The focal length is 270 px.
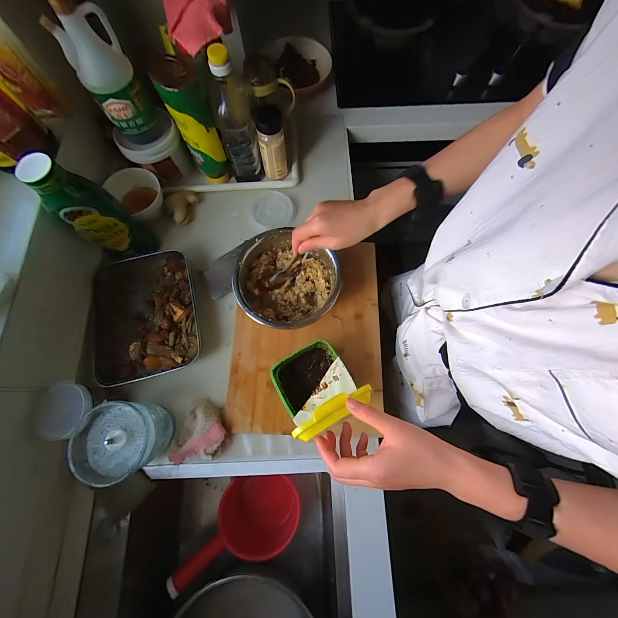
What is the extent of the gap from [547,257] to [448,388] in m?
0.259

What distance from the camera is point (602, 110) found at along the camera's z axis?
0.175 metres

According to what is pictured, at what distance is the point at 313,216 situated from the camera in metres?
0.363

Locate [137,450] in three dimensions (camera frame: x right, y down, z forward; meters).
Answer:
(-0.270, 0.223, 0.422)

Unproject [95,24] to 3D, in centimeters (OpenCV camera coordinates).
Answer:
(-32.9, -43.9, 41.4)

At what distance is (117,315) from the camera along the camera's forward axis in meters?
0.563

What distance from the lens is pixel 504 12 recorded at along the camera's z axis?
0.857 metres

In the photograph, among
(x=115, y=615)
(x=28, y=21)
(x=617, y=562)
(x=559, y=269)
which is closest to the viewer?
(x=559, y=269)

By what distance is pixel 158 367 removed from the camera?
0.524m

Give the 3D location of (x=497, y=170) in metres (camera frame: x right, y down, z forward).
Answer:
(0.174, -0.128, 0.247)

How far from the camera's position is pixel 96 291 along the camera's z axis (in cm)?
57.8

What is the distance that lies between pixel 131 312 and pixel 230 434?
0.330 meters

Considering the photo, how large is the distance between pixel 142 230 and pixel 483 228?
25.44 inches

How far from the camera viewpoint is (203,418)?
0.479 m

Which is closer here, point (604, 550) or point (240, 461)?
point (604, 550)

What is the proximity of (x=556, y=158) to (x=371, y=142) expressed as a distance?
72.2cm

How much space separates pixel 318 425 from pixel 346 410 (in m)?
0.037

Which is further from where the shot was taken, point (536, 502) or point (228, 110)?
point (228, 110)

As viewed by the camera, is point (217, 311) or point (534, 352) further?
point (217, 311)

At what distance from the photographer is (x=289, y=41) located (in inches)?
30.91

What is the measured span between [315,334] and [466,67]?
1.159 metres

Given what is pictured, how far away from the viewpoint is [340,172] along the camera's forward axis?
2.427ft

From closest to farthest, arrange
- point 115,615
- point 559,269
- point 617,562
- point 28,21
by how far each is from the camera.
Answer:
point 559,269 < point 617,562 < point 28,21 < point 115,615
